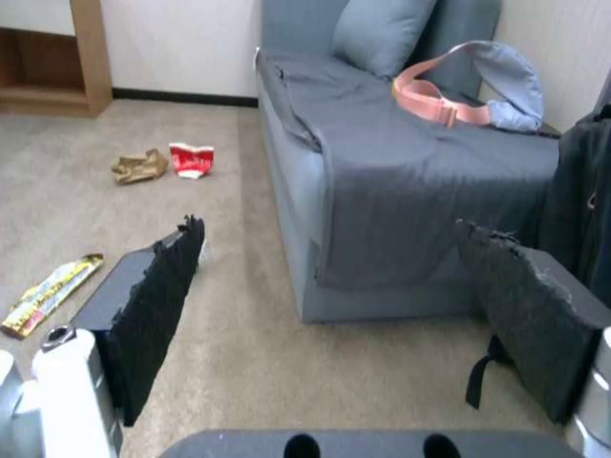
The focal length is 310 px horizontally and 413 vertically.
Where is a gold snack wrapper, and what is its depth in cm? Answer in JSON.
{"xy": [41, 299], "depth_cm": 64.3}
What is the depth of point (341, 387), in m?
0.613
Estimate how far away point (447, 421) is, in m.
0.586
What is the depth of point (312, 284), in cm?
66.5
